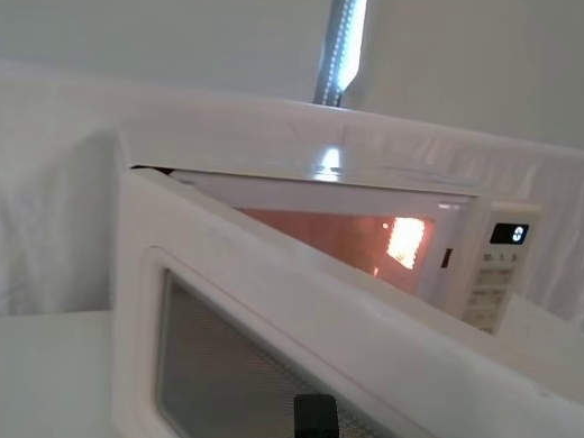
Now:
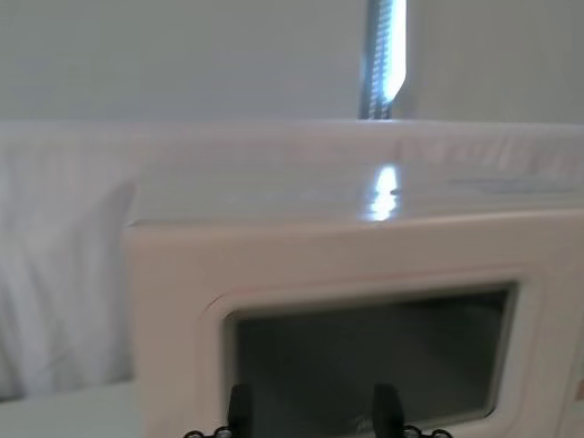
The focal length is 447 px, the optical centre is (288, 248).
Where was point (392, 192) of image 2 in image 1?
[333, 169]
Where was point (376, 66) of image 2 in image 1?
[334, 57]
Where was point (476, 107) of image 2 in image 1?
[415, 107]
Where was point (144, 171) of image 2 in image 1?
[118, 123]
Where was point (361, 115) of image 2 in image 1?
[315, 99]
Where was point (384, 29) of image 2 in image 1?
[344, 24]
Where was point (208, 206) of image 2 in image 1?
[191, 160]
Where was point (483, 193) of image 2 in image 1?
[404, 179]
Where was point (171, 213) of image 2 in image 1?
[164, 162]
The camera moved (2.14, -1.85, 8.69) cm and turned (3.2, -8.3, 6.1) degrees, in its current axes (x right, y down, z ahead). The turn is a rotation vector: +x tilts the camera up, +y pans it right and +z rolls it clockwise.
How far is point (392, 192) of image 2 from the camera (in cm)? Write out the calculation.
Match in image 1: (333, 169)
Lens distortion: small
With the camera's turn undone = (333, 169) rotated by (-3.2, 8.3, -6.1) degrees = (391, 185)
Shift in y = 185 - 192 = -7 px, too small to triangulate
Depth ≈ 36.7 cm
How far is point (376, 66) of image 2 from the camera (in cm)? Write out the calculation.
Match in image 1: (334, 57)
Lens distortion: small
With the camera's turn undone = (334, 57) rotated by (-3.2, 8.3, -6.1) degrees = (379, 75)
Shift in y = 75 - 66 = 9 px, too small to triangulate
Depth ≈ 84.4 cm
